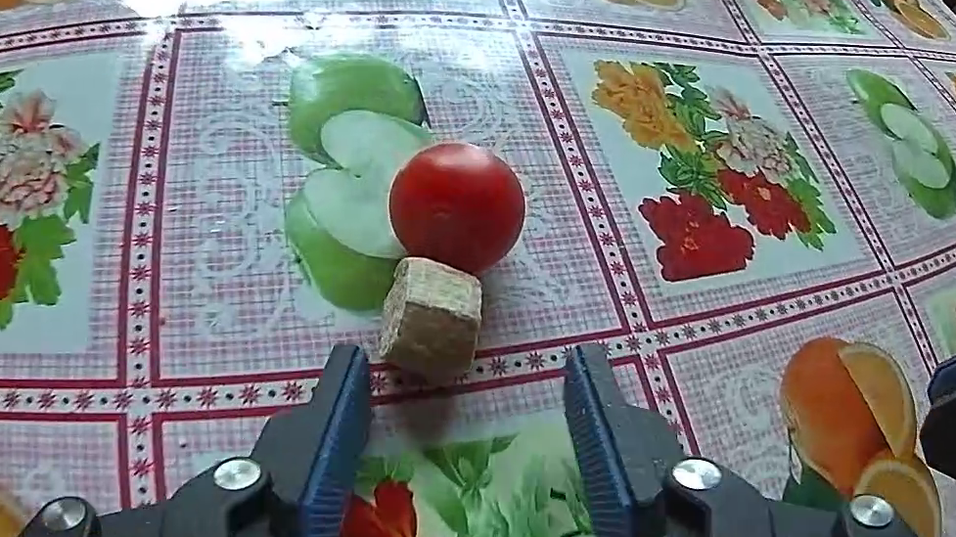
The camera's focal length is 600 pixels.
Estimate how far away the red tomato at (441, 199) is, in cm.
13.7
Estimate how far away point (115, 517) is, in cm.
6.7
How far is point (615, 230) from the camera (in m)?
0.170
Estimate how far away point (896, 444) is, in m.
0.147
